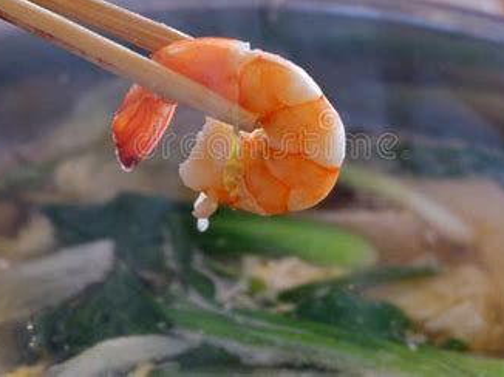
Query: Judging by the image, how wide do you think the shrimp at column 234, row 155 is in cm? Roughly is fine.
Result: 4
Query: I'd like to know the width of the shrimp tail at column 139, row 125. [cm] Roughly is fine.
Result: 1
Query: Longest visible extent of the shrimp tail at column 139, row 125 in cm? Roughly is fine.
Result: 2
